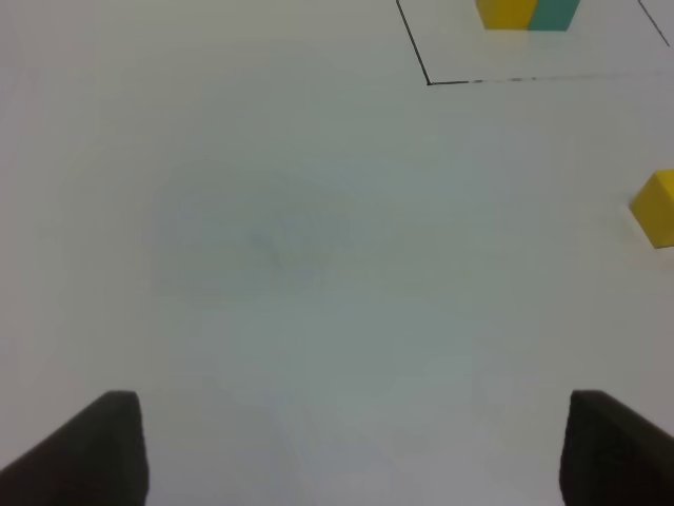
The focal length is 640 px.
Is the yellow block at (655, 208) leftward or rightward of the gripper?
With respect to the fingers, the yellow block at (655, 208) is located on the right.

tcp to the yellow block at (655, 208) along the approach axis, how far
Only counting the approach direction, the yellow block at (655, 208) is forward of the fingertip plane by 0.308 meters.

